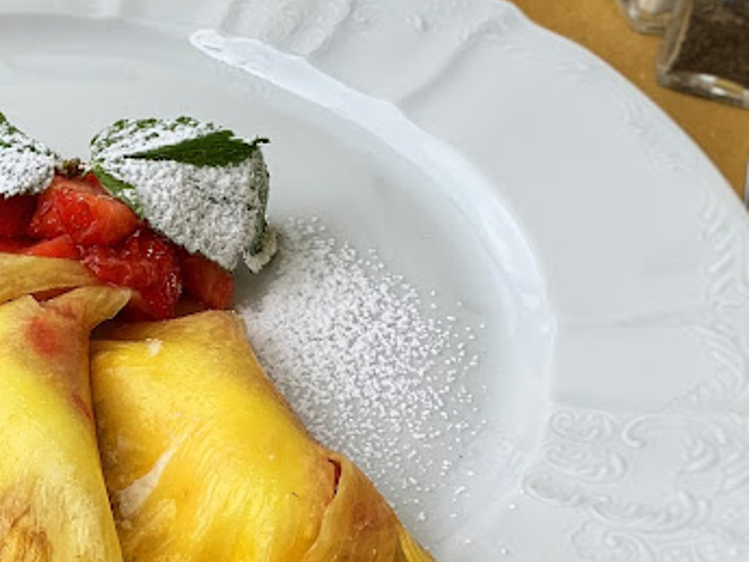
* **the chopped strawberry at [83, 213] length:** 2.5 cm
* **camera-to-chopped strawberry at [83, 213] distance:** 53.1 cm
